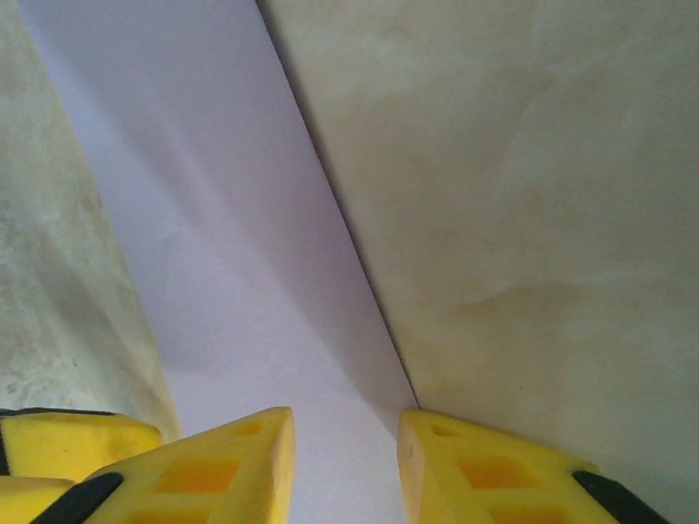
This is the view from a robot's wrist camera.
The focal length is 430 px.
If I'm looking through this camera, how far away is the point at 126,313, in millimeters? 171 mm
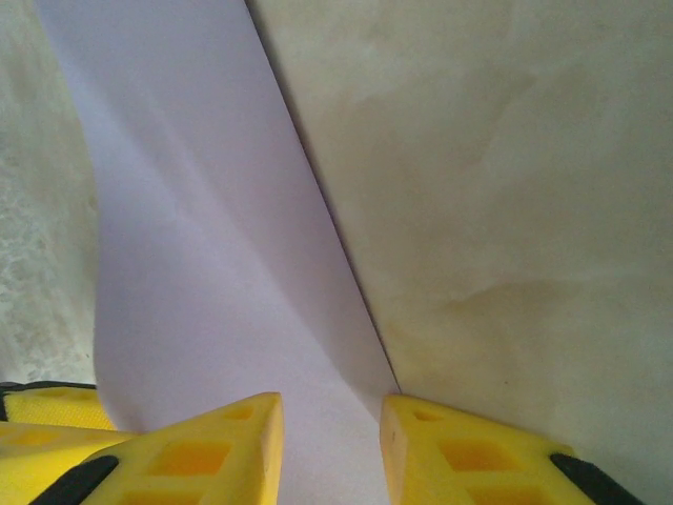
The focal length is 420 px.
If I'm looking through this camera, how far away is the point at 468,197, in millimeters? 67 mm
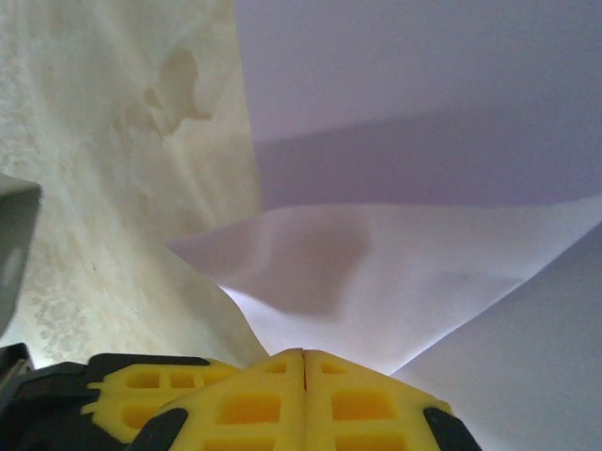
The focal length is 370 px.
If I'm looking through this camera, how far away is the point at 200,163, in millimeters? 135 mm
